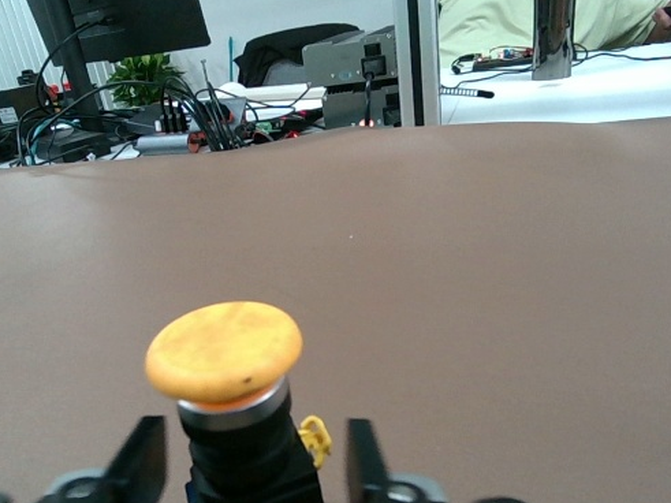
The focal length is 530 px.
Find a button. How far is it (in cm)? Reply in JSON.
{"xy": [230, 382], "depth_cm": 11.6}
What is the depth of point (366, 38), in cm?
65.8
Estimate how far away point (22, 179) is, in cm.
76.3
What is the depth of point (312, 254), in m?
0.354
